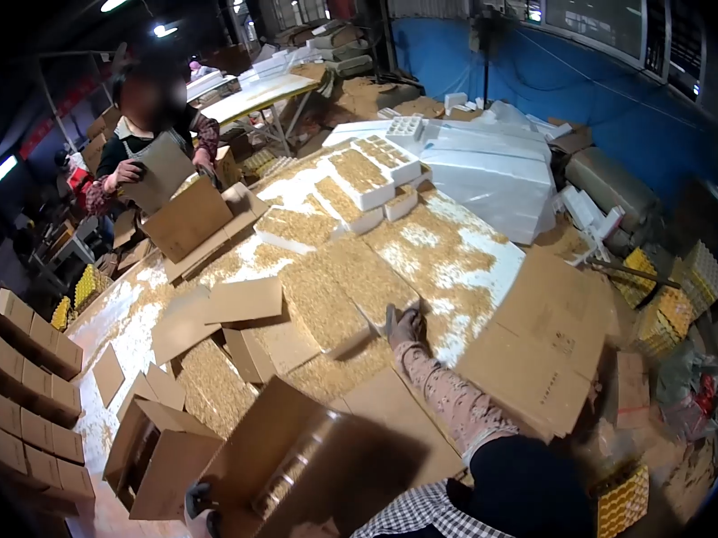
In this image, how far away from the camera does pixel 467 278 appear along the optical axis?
2.423 ft

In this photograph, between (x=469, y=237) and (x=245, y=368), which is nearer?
(x=245, y=368)

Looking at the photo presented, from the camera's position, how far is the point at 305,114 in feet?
11.342

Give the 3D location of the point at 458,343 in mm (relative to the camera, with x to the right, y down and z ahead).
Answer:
(244, 185, 632)

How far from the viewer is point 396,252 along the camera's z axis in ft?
2.714

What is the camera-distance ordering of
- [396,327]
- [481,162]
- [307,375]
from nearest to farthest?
[396,327], [307,375], [481,162]

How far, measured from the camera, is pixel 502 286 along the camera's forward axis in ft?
2.294

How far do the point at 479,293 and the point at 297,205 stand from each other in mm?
721

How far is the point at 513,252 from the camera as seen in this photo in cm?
76.0

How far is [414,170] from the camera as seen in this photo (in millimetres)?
867

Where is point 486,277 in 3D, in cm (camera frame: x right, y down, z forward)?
(36.2, 2.7, 72.9)

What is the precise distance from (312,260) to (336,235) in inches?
4.34

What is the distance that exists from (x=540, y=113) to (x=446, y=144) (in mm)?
1775

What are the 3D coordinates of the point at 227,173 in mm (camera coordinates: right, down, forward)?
(-982, -709, 1805)

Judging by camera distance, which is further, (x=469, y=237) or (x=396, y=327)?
(x=469, y=237)

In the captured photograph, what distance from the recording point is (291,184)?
113.0 centimetres

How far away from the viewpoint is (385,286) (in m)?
0.674

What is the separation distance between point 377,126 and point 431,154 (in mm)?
524

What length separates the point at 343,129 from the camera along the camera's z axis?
1.802 m

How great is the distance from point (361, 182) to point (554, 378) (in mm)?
752

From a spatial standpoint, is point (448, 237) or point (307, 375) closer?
point (307, 375)

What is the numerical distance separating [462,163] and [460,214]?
0.504m

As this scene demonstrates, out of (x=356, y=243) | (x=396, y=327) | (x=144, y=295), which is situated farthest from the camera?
(x=144, y=295)
